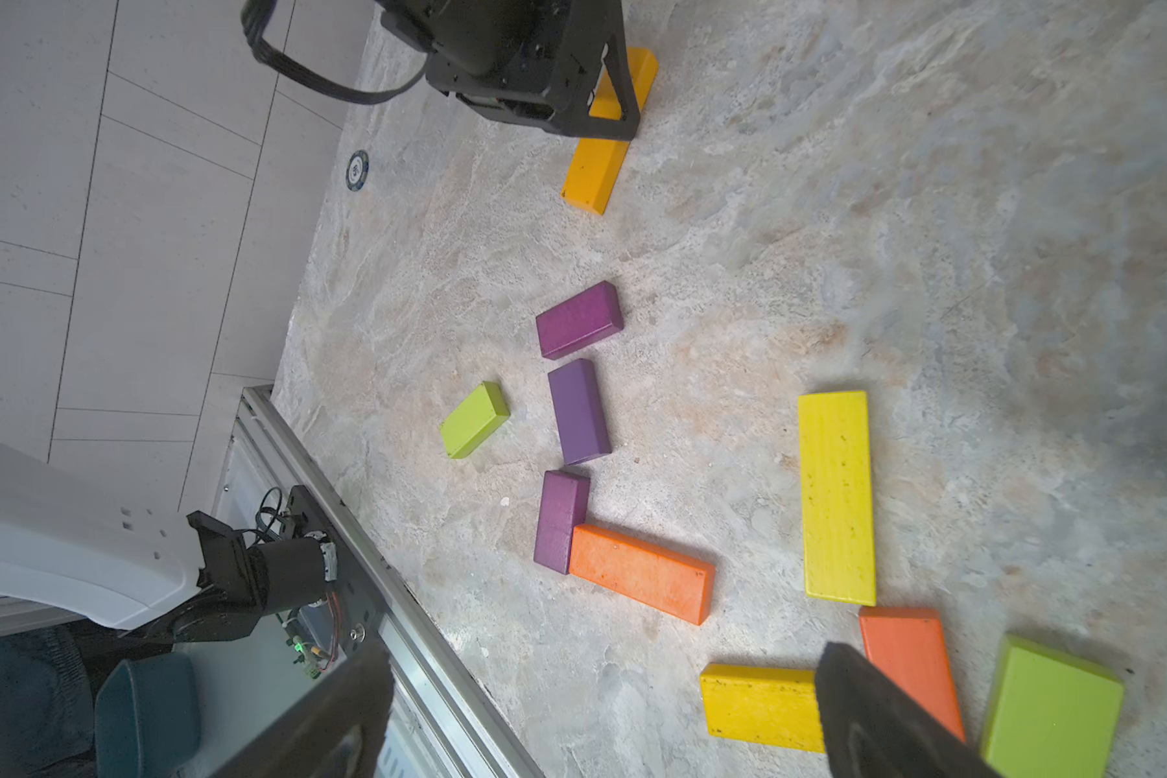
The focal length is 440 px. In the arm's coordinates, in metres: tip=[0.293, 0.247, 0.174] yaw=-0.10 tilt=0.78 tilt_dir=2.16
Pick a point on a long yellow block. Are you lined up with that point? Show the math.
Long yellow block: pixel (758, 701)
Going straight down, the gripper lands at: (771, 546)
Error right in the image ≈ -0.006 m
Error up in the image ≈ -0.069 m
Image right, in the arm's axes = (cos(yaw), sin(yaw)) = (cos(-0.10), sin(-0.10)) = (0.995, -0.100)
Image up, in the arm's axes = (-sin(yaw), cos(yaw)) = (0.100, 0.995)
Move = error right × image right + error up × image up = -0.006 × (0.995, -0.100) + (-0.069) × (0.100, 0.995) = (-0.013, -0.068) m
Goal = tip + move = (0.293, 0.247) + (-0.013, -0.068) = (0.280, 0.179) m
Length of the move = √((-0.013)² + (-0.068)²) = 0.069 m
Lined up (within 0.02 m)? 0.069 ≥ 0.02, so no
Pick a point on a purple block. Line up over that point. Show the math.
Purple block: pixel (581, 319)
Going straight down, the gripper lands at: (771, 546)
Error right in the image ≈ -0.113 m
Error up in the image ≈ 0.130 m
Image right, in the arm's axes = (cos(yaw), sin(yaw)) = (cos(-0.10), sin(-0.10)) = (0.995, -0.100)
Image up, in the arm's axes = (-sin(yaw), cos(yaw)) = (0.100, 0.995)
Move = error right × image right + error up × image up = -0.113 × (0.995, -0.100) + 0.130 × (0.100, 0.995) = (-0.099, 0.141) m
Goal = tip + move = (0.293, 0.247) + (-0.099, 0.141) = (0.194, 0.388) m
Length of the move = √((-0.099)² + 0.141²) = 0.172 m
Lined up before moving (within 0.02 m)? 0.172 ≥ 0.02, so no
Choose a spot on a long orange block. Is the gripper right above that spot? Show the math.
Long orange block: pixel (659, 576)
Going straight down, the gripper lands at: (771, 546)
Error right in the image ≈ -0.059 m
Error up in the image ≈ -0.019 m
Image right, in the arm's axes = (cos(yaw), sin(yaw)) = (cos(-0.10), sin(-0.10)) = (0.995, -0.100)
Image up, in the arm's axes = (-sin(yaw), cos(yaw)) = (0.100, 0.995)
Move = error right × image right + error up × image up = -0.059 × (0.995, -0.100) + (-0.019) × (0.100, 0.995) = (-0.061, -0.013) m
Goal = tip + move = (0.293, 0.247) + (-0.061, -0.013) = (0.232, 0.234) m
Length of the move = √((-0.061)² + (-0.013)²) = 0.062 m
Lined up (within 0.02 m)? 0.062 ≥ 0.02, so no
